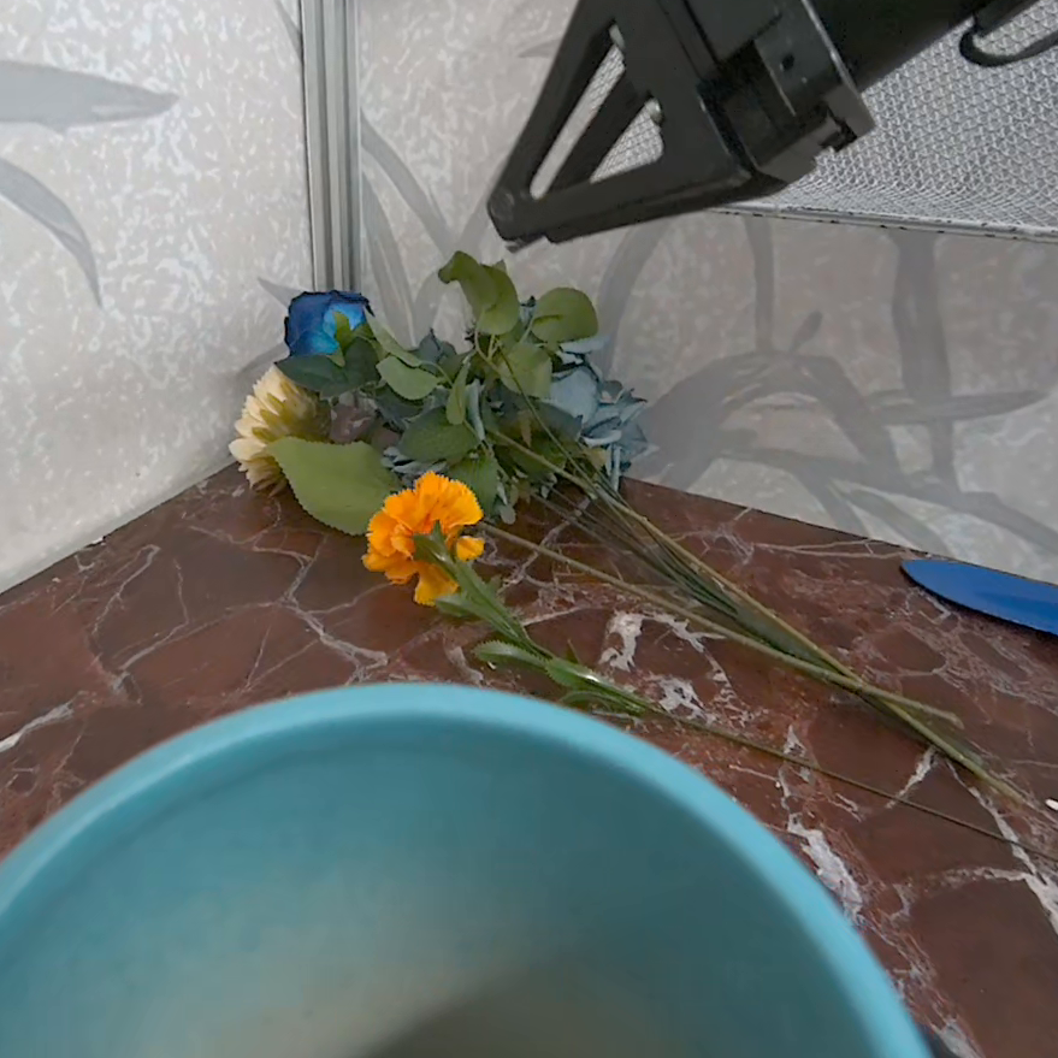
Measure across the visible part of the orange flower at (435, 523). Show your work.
True span ≈ 6.9 cm
Opposite edges: (392, 581), (464, 485)
Span in pixels = √((464 - 392)² + (581 - 485)²) = 120 px
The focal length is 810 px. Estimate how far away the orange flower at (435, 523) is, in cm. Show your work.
Distance = focal length × true span / span in pixels = 810 × 6.9 / 120 = 46.6 cm
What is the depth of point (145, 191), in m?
0.572
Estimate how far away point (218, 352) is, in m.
0.666
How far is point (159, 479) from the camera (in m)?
0.639
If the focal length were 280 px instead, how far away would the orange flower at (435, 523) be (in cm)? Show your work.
Distance = focal length × true span / span in pixels = 280 × 6.9 / 120 = 16.1 cm
